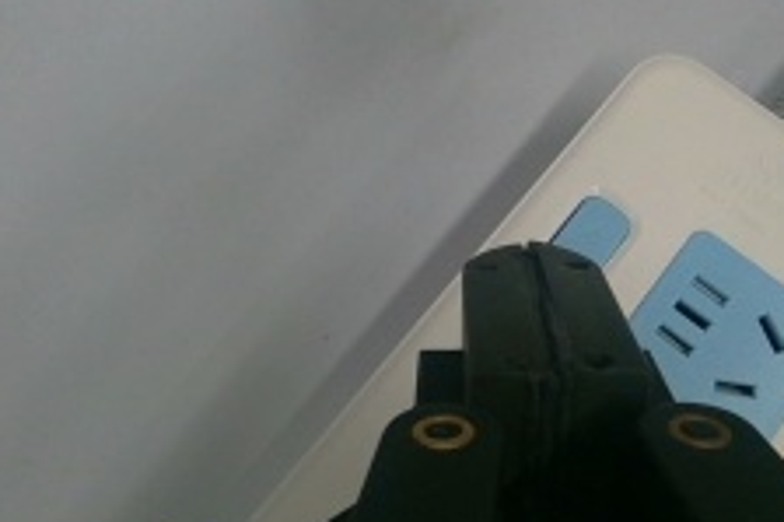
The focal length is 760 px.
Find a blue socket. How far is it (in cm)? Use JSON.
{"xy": [733, 341], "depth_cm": 14.8}
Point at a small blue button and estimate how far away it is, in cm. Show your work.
Pixel: (593, 225)
Endpoints: (571, 212), (618, 248)
Apparent size = √((618 - 571)² + (248 - 212)²) = 59 px
True size ≈ 1.2 cm
Depth = focal length × true size / apparent size = 760 × 1.2 / 59 = 15.5 cm
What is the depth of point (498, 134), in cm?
19.3
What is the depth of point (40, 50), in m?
0.193
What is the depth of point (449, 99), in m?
0.195
